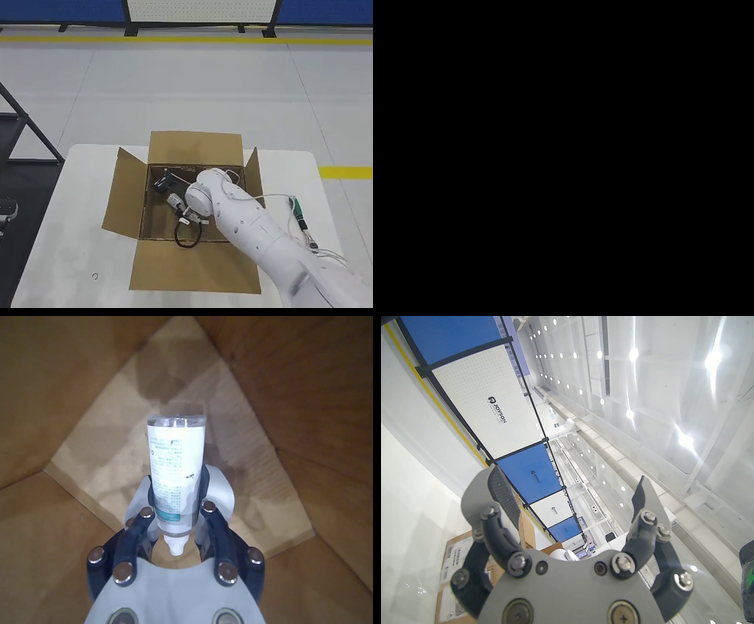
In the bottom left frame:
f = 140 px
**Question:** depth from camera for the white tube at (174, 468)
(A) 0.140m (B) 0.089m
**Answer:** B

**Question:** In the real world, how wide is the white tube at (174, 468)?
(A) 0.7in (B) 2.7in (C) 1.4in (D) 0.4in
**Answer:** C

